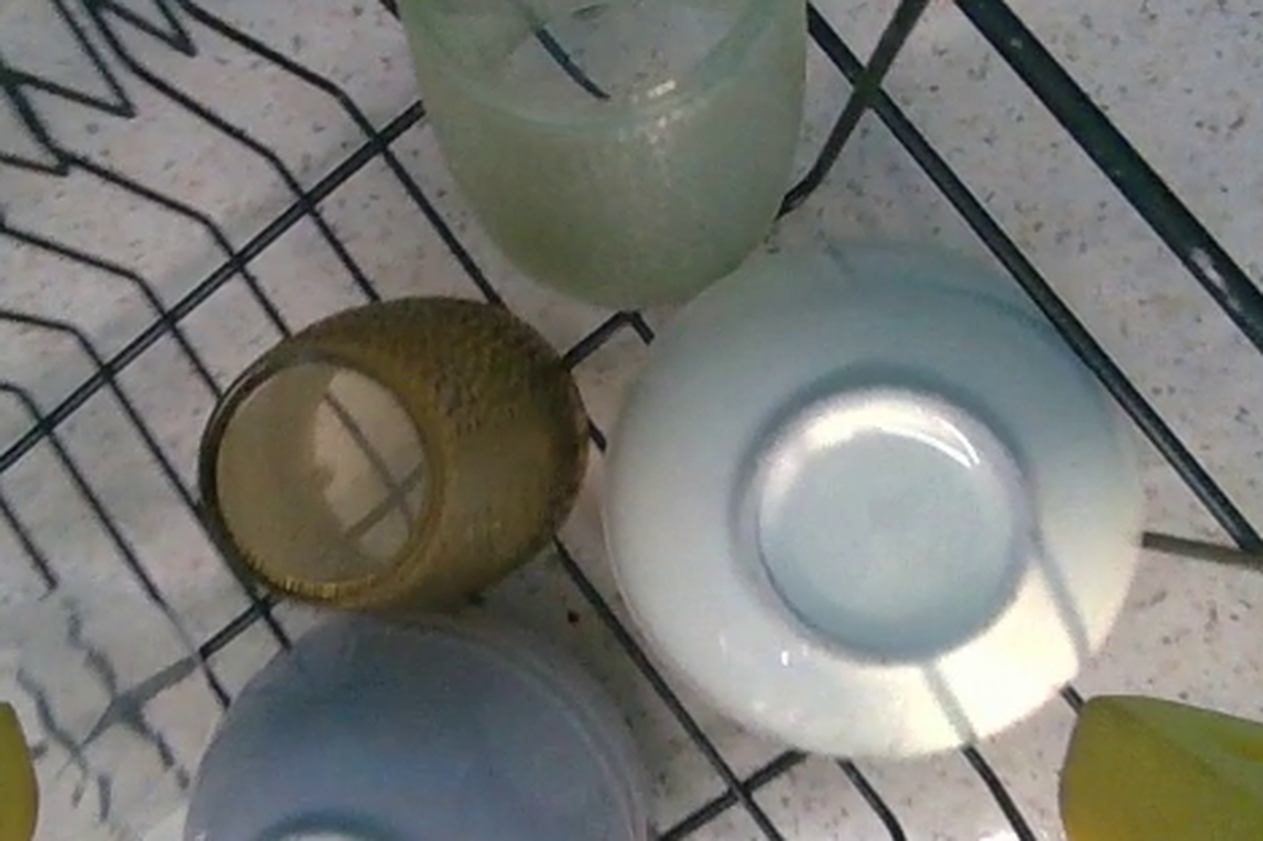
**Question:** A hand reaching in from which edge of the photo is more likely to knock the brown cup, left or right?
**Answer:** left

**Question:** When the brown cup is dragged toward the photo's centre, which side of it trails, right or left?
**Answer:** left

